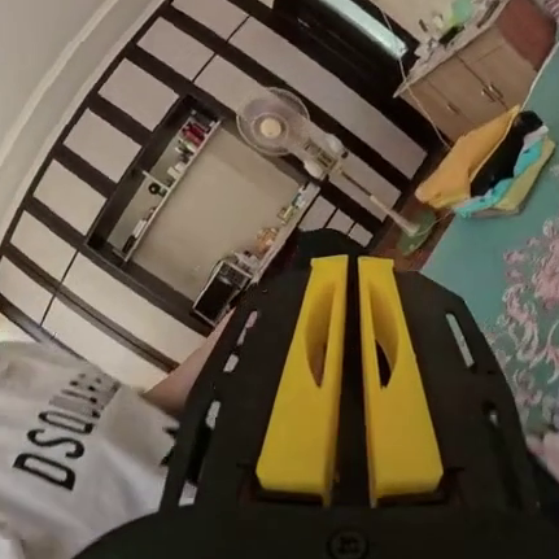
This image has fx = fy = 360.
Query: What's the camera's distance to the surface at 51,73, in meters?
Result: 2.425 meters
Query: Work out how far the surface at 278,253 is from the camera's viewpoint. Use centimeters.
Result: 346.4 centimeters
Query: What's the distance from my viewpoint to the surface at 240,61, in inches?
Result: 116.1 inches
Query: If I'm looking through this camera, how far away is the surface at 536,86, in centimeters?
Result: 117.3 centimeters
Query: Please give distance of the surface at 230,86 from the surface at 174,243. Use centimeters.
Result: 153.2 centimeters
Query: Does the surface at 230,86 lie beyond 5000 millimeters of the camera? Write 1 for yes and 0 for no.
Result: 0
